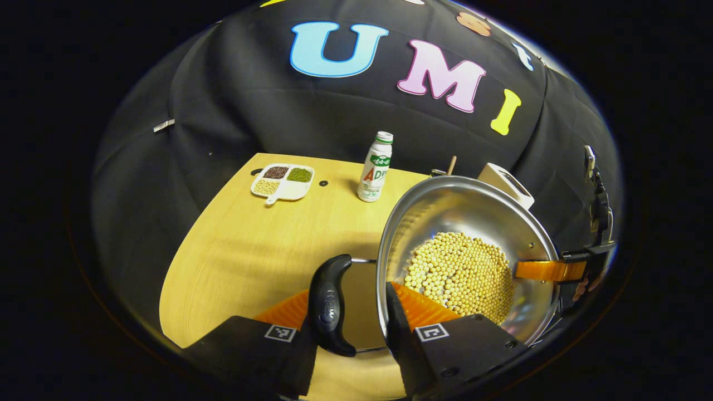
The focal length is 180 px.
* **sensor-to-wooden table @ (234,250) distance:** 0.284 metres
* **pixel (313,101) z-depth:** 0.516 metres
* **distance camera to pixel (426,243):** 0.224 metres
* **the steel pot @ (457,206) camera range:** 0.229 metres
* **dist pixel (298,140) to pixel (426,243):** 0.591 metres
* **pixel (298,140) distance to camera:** 0.602 metres
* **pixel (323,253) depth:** 0.334 metres
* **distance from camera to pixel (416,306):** 0.095 metres
